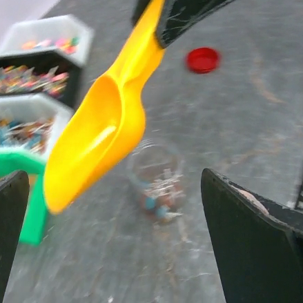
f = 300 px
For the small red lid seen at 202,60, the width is seven centimetres.
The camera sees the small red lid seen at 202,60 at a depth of fifty-eight centimetres.
